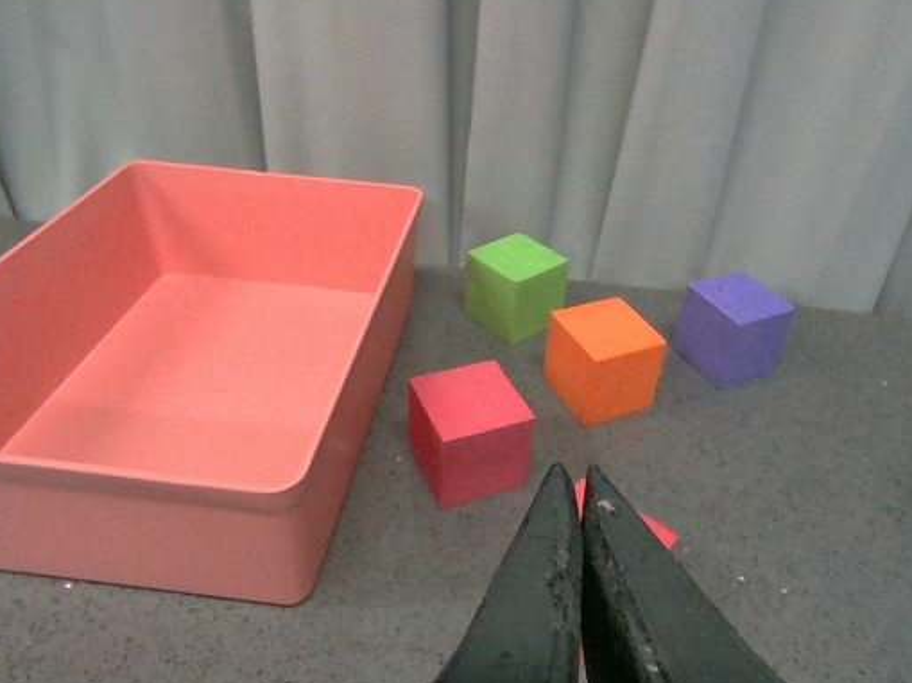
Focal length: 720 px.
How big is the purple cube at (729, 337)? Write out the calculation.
Real size ≈ 9.3 cm
Opposite edges: (716, 384), (748, 275)
Apparent size = √((748 - 716)² + (384 - 275)²) = 114 px
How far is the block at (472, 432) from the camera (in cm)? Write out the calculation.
Real size ≈ 8.0 cm
Opposite edges: (459, 368), (486, 495)
Apparent size = √((486 - 459)² + (495 - 368)²) = 130 px
Distance = focal length × real size / apparent size = 720 × 8.0 / 130 = 44.3 cm
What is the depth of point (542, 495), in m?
0.090
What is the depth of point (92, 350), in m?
0.534
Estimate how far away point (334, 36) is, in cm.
56.5
